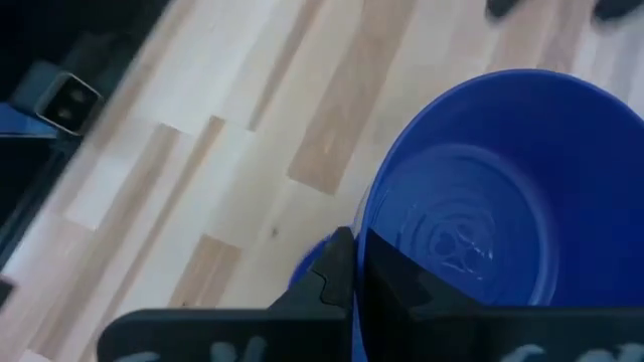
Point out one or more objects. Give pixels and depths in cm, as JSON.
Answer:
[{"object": "bowl", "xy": [458, 226], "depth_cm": 13.6}]

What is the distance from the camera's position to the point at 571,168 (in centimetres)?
12.9

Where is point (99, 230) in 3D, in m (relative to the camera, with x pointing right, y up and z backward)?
(-0.190, -0.041, -0.275)

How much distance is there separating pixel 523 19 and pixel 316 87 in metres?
0.217

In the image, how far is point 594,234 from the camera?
129 mm

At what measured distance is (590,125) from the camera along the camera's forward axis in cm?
11.7

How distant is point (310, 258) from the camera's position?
26.0 cm

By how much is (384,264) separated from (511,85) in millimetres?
81

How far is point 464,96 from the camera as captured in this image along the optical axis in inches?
4.39

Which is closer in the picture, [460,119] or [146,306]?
[460,119]

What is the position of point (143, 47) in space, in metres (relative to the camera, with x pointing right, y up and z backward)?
(-0.175, 0.130, -0.314)

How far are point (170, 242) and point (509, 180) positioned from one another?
0.252 meters

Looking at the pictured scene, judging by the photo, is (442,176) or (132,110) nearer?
(442,176)

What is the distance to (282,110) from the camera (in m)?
0.298

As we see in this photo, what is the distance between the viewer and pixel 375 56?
1.017 feet

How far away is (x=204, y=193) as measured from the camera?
0.924 feet

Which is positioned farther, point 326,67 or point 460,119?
point 326,67

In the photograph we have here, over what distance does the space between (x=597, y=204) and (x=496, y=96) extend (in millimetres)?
62
